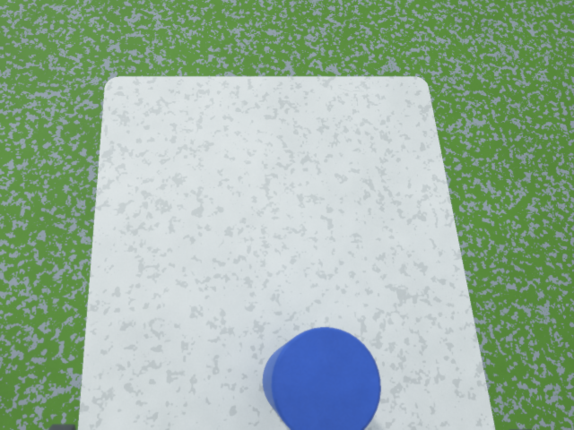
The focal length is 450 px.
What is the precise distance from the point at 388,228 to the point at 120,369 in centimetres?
16.5

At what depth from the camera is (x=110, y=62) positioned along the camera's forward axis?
0.950 ft

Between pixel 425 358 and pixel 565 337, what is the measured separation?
0.275 feet

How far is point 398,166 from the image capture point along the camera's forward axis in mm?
282

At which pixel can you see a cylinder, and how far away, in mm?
(323, 382), 153 mm

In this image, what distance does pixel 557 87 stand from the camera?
1.031 ft

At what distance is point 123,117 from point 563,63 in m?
0.304

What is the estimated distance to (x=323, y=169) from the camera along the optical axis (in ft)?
0.908

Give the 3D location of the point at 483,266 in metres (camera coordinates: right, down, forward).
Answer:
(0.116, 0.030, 0.266)

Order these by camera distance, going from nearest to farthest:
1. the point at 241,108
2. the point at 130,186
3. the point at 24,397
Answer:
1. the point at 24,397
2. the point at 130,186
3. the point at 241,108

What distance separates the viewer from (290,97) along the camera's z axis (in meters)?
0.292

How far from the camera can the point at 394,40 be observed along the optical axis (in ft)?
1.034

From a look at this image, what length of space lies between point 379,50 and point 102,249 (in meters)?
0.221

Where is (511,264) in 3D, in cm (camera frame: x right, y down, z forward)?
(13.3, 2.9, 26.8)

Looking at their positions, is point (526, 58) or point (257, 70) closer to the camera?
point (257, 70)

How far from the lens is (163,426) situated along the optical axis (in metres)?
0.223

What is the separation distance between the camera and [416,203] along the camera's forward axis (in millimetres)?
275

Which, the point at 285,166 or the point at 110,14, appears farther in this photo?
the point at 110,14
